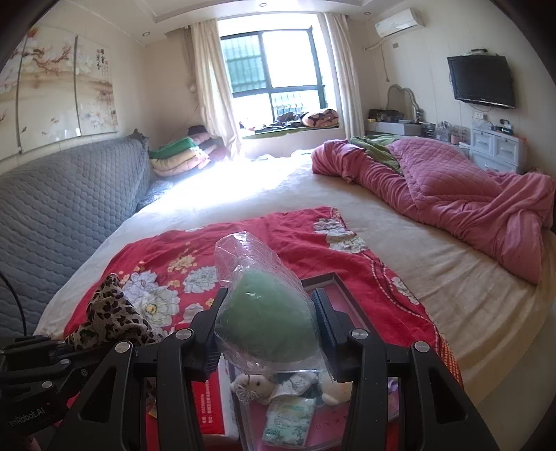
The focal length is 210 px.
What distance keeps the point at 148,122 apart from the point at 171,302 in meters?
2.588

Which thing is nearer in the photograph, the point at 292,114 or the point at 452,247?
the point at 452,247

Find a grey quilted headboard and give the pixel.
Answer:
(70, 208)

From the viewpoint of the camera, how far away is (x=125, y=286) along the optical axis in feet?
1.754

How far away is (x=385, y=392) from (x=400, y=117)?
11.752 feet

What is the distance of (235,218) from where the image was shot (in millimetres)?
826

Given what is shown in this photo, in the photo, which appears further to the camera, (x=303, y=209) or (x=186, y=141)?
(x=186, y=141)

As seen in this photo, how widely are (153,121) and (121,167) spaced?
4.837ft

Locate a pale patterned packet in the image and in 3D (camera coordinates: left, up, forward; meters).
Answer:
(288,416), at (-0.018, -0.221, 0.195)

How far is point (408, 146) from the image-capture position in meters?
0.850

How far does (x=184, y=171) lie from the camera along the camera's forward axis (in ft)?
5.896

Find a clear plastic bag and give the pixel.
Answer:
[268,323]

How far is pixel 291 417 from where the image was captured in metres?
0.194

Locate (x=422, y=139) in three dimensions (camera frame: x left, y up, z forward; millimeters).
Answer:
(-756, 501, 818)

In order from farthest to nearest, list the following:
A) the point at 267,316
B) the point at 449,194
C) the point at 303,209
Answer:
the point at 303,209
the point at 449,194
the point at 267,316

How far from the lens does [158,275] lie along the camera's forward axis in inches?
22.26

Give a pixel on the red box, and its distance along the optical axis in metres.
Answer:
[212, 406], 0.178 metres

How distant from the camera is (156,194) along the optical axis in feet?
4.535

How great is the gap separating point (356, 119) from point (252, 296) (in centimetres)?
319.9

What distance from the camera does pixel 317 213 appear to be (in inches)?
28.27

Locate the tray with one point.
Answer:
(334, 281)

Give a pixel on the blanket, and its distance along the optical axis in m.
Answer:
(295, 236), 0.609 m

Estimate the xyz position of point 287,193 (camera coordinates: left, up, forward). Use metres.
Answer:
(-0.061, 0.201, 0.973)
